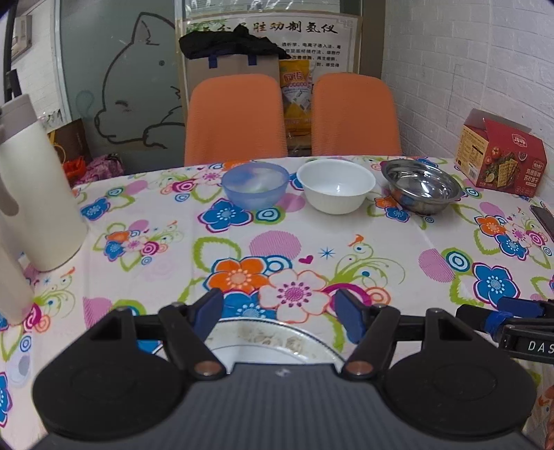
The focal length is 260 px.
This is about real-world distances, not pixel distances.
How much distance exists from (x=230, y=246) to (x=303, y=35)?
124.1cm

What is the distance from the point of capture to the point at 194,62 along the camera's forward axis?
916 mm

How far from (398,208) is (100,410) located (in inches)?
16.37

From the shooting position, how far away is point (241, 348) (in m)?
0.192

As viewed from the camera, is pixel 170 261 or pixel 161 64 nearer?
pixel 170 261

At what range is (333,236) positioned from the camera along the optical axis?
0.331 metres

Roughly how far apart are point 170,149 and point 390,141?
3.924 ft

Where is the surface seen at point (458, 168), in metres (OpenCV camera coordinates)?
(0.421, -0.151, 0.516)

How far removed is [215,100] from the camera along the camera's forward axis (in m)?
0.801

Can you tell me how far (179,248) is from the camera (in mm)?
313

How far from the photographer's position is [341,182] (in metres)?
0.408

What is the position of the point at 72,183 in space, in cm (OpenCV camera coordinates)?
(-113.1, -25.0, 100.3)

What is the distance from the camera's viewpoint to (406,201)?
14.11 inches

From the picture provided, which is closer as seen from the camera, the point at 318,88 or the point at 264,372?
the point at 264,372

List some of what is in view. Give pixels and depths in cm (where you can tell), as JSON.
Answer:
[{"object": "red cracker box", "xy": [502, 155], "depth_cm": 38.8}, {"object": "cream thermos jug", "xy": [34, 193]}, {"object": "dark phone", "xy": [545, 219]}, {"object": "white bowl", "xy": [336, 185], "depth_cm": 41.1}, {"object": "steel bowl", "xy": [421, 185], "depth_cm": 40.0}, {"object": "blue plastic bowl", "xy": [255, 185], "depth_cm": 40.5}]

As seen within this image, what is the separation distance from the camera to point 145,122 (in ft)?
4.086

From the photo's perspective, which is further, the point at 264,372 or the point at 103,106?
the point at 103,106

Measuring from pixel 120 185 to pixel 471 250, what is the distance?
2.112 ft
